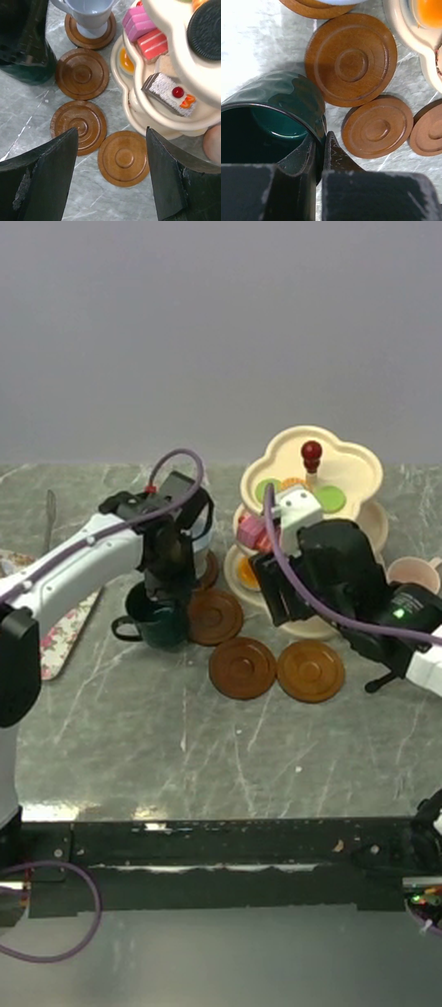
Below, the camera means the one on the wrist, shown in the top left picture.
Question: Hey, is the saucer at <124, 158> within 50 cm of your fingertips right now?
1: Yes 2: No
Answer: 1

